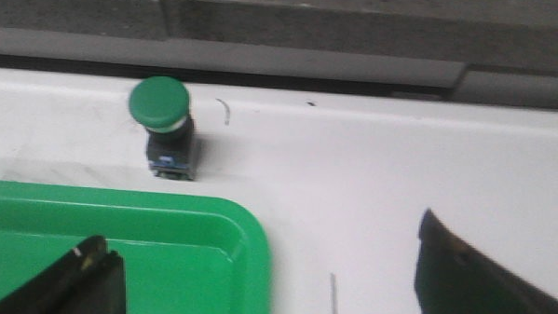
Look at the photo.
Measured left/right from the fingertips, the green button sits 0.06 meters left.
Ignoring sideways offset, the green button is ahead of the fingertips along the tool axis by 0.17 meters.
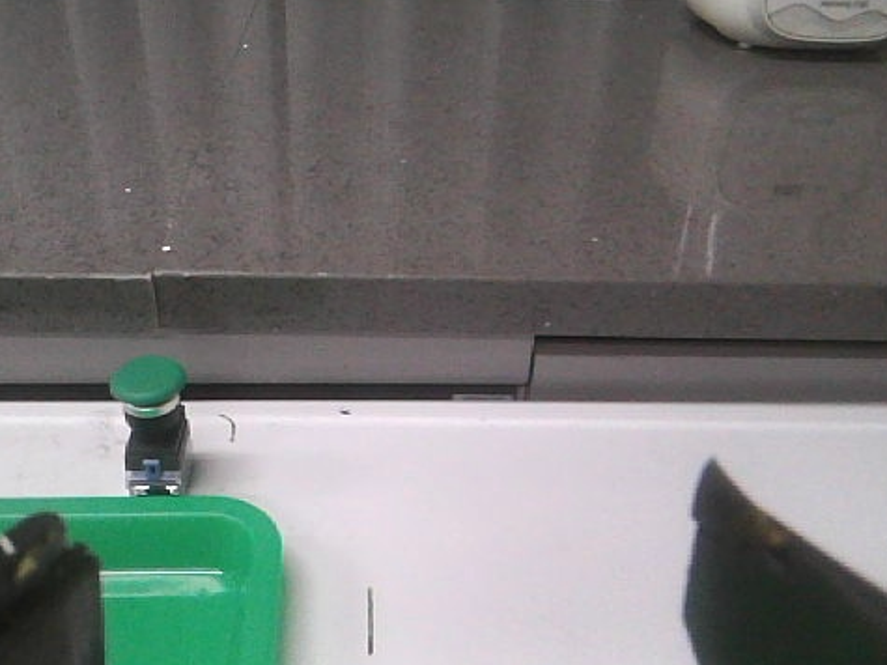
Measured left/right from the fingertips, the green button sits 0.12 meters left.
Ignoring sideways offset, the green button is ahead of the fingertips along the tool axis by 0.33 meters.
